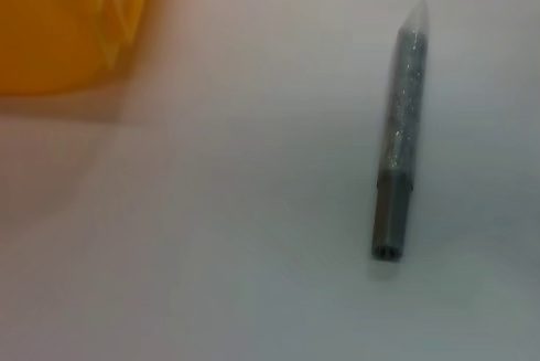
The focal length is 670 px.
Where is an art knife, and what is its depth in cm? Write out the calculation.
Location: (396, 165)
Edges: (384, 128), (419, 131)
Span in pixels = √((419 − 384)² + (131 − 128)²) = 35 px
Actual span ≈ 1.5 cm
Depth = focal length × actual span / span in pixels = 670 × 1.5 / 35 = 28.7 cm
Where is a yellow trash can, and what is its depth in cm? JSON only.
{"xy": [55, 44], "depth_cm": 25.4}
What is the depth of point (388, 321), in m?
0.236
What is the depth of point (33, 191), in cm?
26.4
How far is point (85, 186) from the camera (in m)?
0.266
